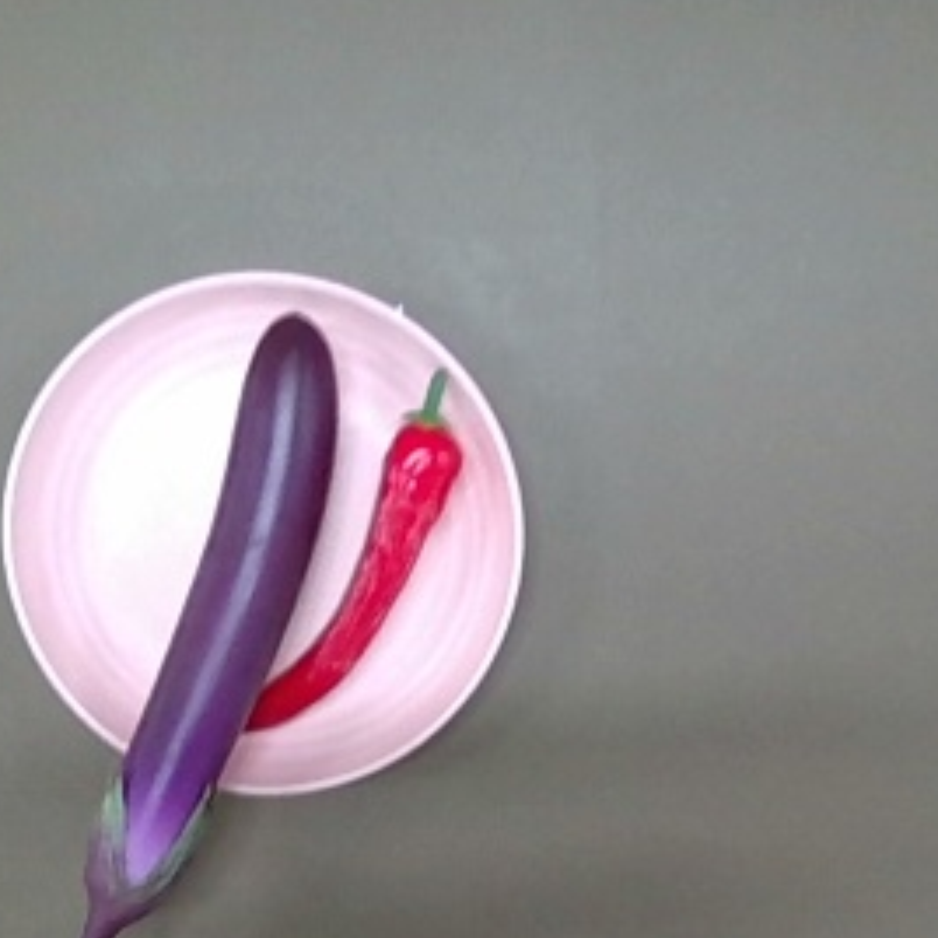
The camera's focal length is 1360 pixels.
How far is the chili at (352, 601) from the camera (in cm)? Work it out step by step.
Real size ≈ 12.6 cm
Opposite edges: (293, 716), (443, 427)
Size in pixels = √((443 - 293)² + (716 - 427)²) = 326 px
Distance from the camera = focal length · real size / size in pixels = 1360 · 12.6 / 326 = 52.6 cm
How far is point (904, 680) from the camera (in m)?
0.55
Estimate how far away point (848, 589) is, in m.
0.54
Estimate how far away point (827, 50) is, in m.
0.52
